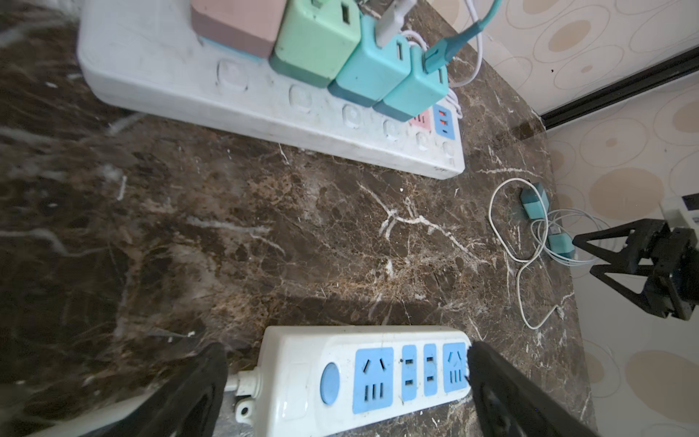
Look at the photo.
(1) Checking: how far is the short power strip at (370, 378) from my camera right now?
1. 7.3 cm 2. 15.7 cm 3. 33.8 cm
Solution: 2. 15.7 cm
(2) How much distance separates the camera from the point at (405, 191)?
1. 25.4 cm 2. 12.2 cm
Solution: 1. 25.4 cm
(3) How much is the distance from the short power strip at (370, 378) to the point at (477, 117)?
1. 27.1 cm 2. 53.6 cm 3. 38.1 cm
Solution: 3. 38.1 cm
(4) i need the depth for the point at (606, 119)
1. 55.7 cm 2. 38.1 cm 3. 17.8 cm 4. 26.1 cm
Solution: 1. 55.7 cm
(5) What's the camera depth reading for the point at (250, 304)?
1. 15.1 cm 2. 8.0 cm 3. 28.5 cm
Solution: 1. 15.1 cm
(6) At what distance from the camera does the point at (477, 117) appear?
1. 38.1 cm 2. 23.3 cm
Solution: 1. 38.1 cm
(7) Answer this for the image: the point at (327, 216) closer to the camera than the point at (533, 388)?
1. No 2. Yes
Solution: 1. No
